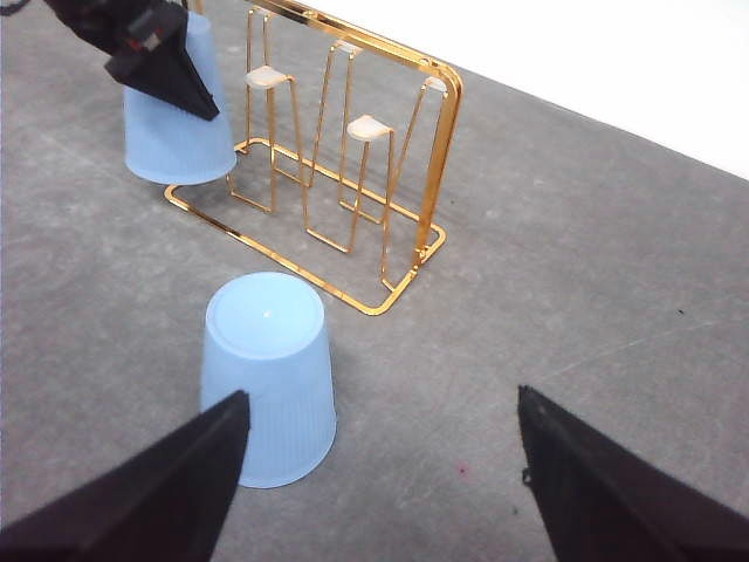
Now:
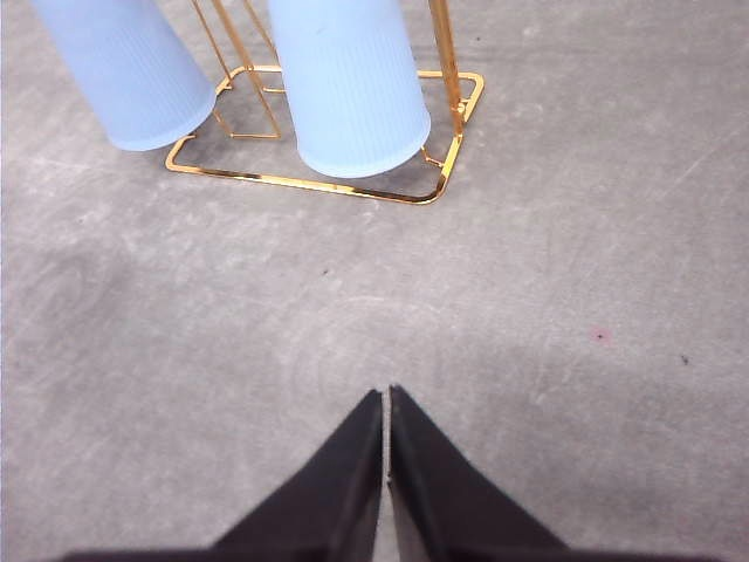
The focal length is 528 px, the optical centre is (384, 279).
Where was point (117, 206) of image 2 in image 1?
[107, 210]
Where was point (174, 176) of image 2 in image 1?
[169, 205]
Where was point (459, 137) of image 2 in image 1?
[412, 273]
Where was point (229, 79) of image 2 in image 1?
[247, 143]
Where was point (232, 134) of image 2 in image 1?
[232, 191]
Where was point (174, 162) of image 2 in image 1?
[173, 193]
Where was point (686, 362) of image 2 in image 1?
[515, 512]
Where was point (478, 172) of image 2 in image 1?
[417, 306]
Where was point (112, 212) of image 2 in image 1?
[101, 214]
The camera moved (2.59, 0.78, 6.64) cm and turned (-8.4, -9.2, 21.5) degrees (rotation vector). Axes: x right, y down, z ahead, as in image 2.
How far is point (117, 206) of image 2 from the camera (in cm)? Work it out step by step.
Match in image 1: (107, 210)
Lens distortion: small
Without the rotation = (107, 210) rotated by (8.4, 9.2, -21.5) degrees = (183, 225)
Disparity in x = 183 - 117 = 66 px
Pixels from centre = 183 - 384 = -201 px
Depth = (focal length * move right - pixels from centre * move ahead) / disparity = (528 * 2.59 - (-201) * 6.64) / 66 = (1367.52 - (-1334.64)) / 66 = 2702.16 / 66 = 40.9 cm
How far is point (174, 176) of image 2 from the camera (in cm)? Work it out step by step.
Match in image 1: (169, 205)
Lens distortion: small
Without the rotation = (169, 205) rotated by (8.4, 9.2, -21.5) degrees = (232, 199)
Disparity in x = 232 - 174 = 58 px
Pixels from centre = 232 - 384 = -152 px
Depth = (focal length * move right - pixels from centre * move ahead) / disparity = (528 * 2.59 - (-152) * 6.64) / 58 = (1367.52 - (-1009.28)) / 58 = 2376.8 / 58 = 41.0 cm
